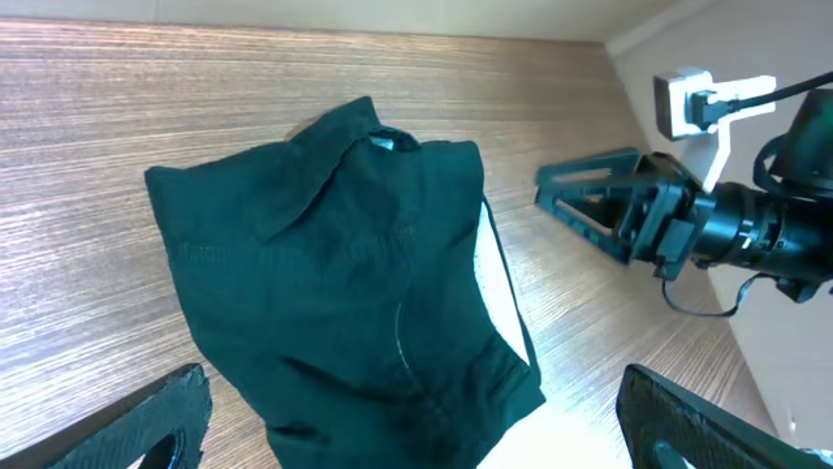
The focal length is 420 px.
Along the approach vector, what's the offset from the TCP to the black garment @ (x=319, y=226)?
0.251 m.
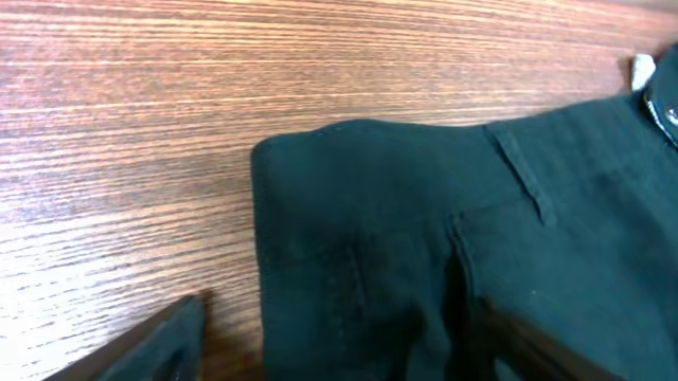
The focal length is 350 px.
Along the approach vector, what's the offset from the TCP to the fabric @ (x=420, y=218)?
0.040 m.
